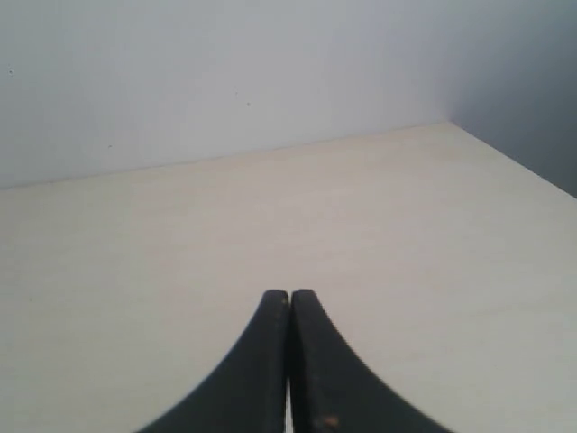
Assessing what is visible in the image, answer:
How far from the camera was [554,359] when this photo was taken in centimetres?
32.8

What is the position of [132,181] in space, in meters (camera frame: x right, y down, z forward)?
(-0.219, -0.025, 0.633)

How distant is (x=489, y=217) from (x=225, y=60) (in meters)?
0.39

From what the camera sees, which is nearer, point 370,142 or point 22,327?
point 22,327

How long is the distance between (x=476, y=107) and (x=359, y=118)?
20.0 centimetres

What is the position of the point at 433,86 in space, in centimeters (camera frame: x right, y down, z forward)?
(22.7, -17.6, 69.5)

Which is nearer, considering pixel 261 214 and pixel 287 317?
pixel 287 317

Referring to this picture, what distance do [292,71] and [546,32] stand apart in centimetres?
39.6

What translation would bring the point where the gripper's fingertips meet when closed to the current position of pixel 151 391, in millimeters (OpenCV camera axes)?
(-98, 109, 207)

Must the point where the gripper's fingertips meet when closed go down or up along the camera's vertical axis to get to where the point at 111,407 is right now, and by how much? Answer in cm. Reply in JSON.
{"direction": "down", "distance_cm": 11.5}

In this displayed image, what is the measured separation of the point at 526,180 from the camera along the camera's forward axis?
555mm

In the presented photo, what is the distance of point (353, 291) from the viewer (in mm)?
403

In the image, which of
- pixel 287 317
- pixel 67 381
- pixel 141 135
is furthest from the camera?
pixel 141 135

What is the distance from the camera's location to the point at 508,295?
38.6cm

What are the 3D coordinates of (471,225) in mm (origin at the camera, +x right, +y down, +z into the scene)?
(198, 28, 480)

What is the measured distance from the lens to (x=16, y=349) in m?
0.37

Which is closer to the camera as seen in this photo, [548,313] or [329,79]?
[548,313]

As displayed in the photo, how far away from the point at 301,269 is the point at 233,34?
0.34 meters

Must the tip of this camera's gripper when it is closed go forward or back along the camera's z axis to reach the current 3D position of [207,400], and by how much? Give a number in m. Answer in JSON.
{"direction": "back", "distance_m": 0.051}

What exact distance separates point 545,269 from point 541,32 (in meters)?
0.44

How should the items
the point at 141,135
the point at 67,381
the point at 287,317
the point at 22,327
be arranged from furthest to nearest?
the point at 141,135
the point at 22,327
the point at 67,381
the point at 287,317

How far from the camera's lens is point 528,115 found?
76.2cm

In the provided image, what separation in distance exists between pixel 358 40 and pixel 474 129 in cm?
27.1

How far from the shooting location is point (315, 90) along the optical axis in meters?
0.66

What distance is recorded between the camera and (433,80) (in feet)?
2.26

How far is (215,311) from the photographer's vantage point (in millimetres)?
394

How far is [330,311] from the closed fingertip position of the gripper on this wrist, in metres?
0.28
